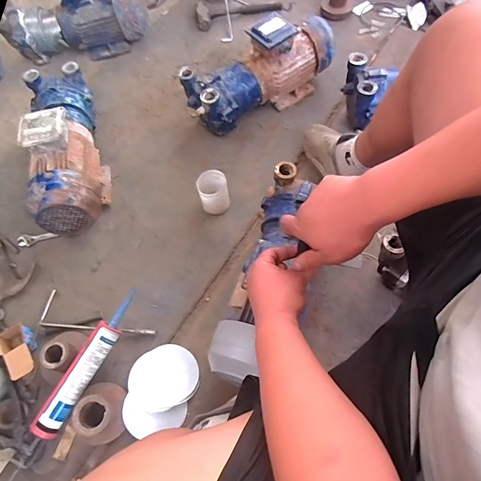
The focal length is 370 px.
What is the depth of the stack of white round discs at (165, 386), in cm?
78.9
